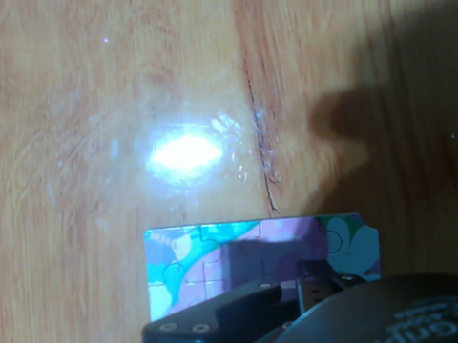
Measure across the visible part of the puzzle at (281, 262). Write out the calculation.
Real size ≈ 12.0 cm
Endpoints: (148, 275), (379, 254)
Size in pixels = √((379 − 148)² + (275 − 254)²) = 232 px
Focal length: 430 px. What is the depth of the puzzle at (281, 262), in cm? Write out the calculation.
Depth = focal length × real size ÷ size in pixels = 430 × 12.0 ÷ 232 = 22.2 cm
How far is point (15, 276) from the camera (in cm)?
23.1
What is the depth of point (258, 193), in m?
0.23
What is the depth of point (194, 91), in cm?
22.2
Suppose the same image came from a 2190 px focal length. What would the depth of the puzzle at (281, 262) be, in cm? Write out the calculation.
Depth = focal length × real size ÷ size in pixels = 2190 × 12.0 ÷ 232 = 113.3 cm
